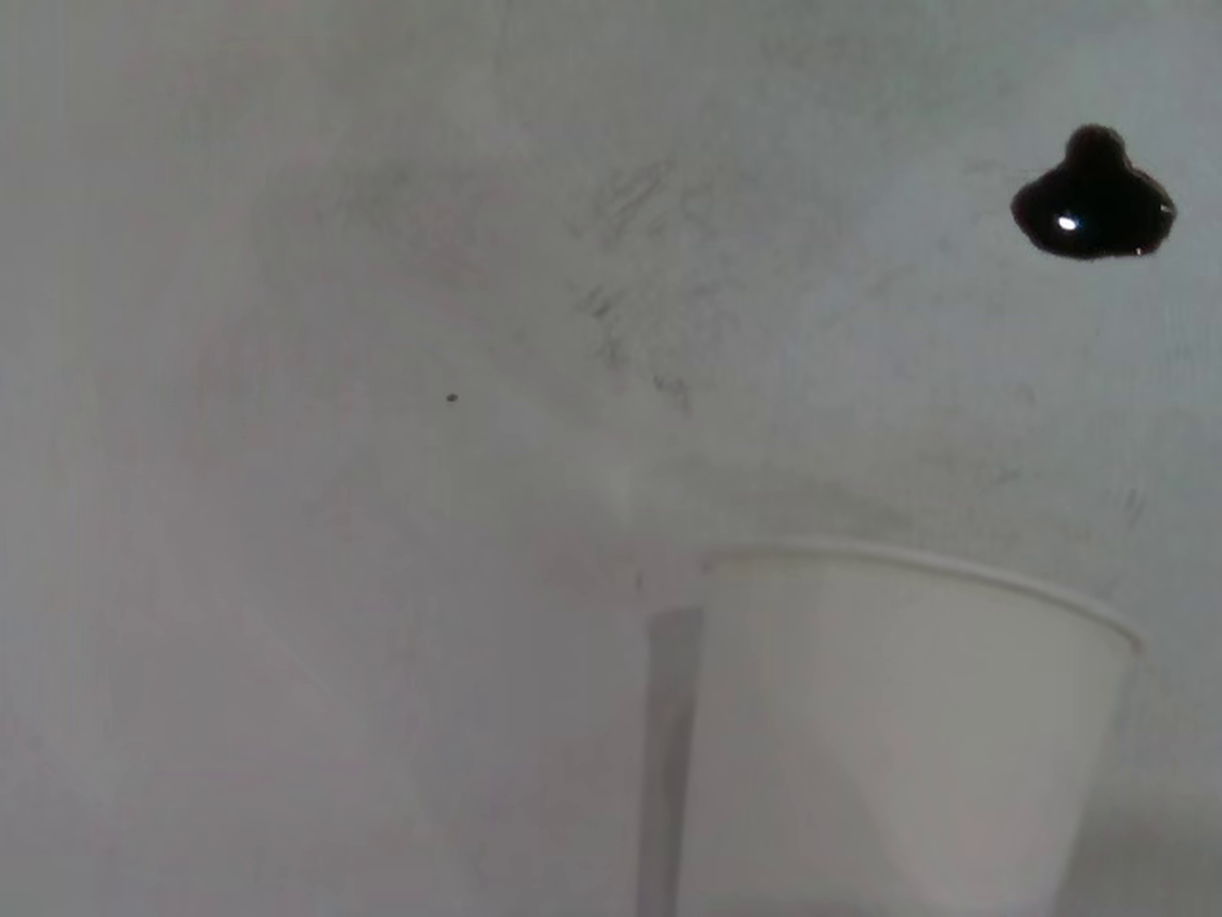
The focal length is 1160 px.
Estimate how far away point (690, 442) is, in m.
0.281
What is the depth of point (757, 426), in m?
0.279
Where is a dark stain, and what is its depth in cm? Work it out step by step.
Position in the image: (1096, 209)
Edge pixels: (1055, 169), (1142, 255)
Size in pixels = sqrt((1142 - 1055)**2 + (255 - 169)**2) = 122 px
Actual size ~ 3.0 cm
Depth = focal length * actual size / size in pixels = 1160 * 3.0 / 122 = 28.5 cm
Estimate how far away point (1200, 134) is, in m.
0.287
